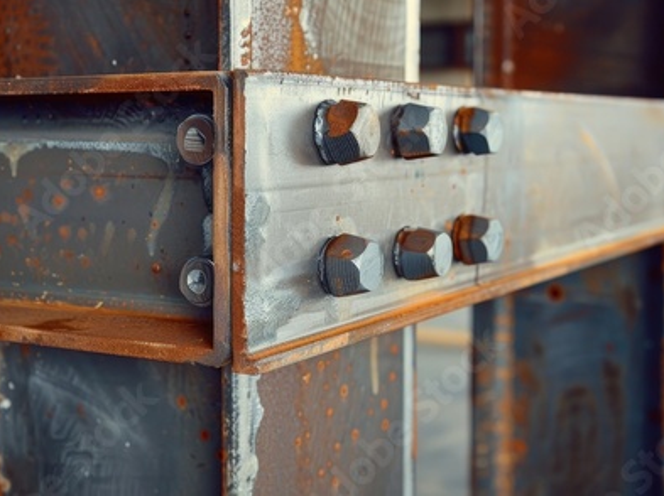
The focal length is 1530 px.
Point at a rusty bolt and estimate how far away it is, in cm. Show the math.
Location: (345, 132)
Endpoints: (313, 130), (379, 134)
Apparent size = √((379 − 313)² + (134 − 130)²) = 66 px
Actual size ≈ 3.9 cm
Depth = focal length × actual size ÷ apparent size = 1530 × 3.9 ÷ 66 = 90.4 cm
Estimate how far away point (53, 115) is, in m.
0.973
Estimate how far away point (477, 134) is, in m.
1.024
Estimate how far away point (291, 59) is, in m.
0.965
